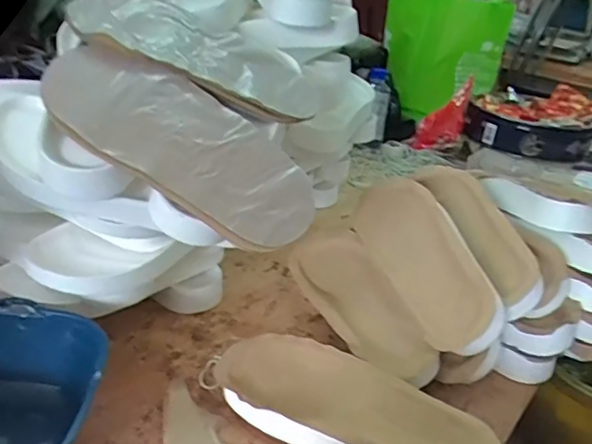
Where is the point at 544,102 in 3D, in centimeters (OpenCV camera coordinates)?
(54.1, -26.0, 119.9)

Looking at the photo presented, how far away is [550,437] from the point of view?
51.90 inches

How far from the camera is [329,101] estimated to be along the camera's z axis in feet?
2.345

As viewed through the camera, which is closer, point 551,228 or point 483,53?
point 551,228

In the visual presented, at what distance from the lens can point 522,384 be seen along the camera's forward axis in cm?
57.7

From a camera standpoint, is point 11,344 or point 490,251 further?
point 490,251

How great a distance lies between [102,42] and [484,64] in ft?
3.265

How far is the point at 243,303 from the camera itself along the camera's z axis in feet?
2.135

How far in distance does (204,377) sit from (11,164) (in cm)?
25.7

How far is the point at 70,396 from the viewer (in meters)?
0.467

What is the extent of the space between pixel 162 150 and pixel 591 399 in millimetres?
1263

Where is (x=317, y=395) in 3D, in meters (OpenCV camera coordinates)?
(0.019, 0.151, 0.478)

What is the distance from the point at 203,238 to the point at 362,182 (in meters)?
0.632

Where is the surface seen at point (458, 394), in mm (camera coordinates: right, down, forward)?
(161, 172, 547)

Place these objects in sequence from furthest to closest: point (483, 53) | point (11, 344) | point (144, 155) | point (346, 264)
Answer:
1. point (483, 53)
2. point (346, 264)
3. point (11, 344)
4. point (144, 155)

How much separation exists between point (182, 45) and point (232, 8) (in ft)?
0.575

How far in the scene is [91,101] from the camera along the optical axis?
44.9 centimetres

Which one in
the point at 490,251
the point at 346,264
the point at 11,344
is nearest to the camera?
the point at 11,344

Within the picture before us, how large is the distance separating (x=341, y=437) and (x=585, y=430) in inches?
44.96

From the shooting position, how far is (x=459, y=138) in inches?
45.98

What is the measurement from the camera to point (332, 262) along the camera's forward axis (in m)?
0.694

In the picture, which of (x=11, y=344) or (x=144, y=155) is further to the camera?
(x=11, y=344)

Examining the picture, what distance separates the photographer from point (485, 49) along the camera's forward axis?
1.176 m
